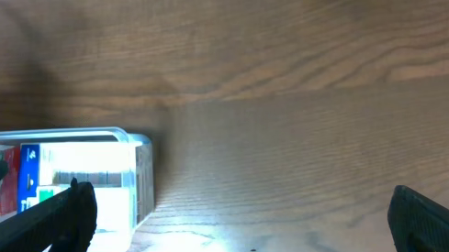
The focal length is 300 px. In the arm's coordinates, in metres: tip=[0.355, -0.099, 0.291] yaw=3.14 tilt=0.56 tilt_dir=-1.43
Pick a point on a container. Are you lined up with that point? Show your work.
Container: at (112, 238)
Going straight down, the gripper lands at: (263, 155)
Error right in the picture ~ -0.171 m
Error up in the picture ~ -0.092 m
Picture right, in the arm's axes = (cos(yaw), sin(yaw)) = (cos(3.14), sin(3.14)) = (-1.000, 0.002)
Picture up, in the arm's axes = (-sin(yaw), cos(yaw)) = (-0.002, -1.000)
Move = error right * picture right + error up * picture up = -0.171 * (-1.000, 0.002) + (-0.092) * (-0.002, -1.000) = (0.171, 0.092) m
New position = tip + move = (0.355, -0.099) + (0.171, 0.092) = (0.526, -0.007) m
Distance to move = sqrt(0.171**2 + 0.092**2) = 0.194 m
Lined up (within 0.02 m)? 0.194 >= 0.02, so no
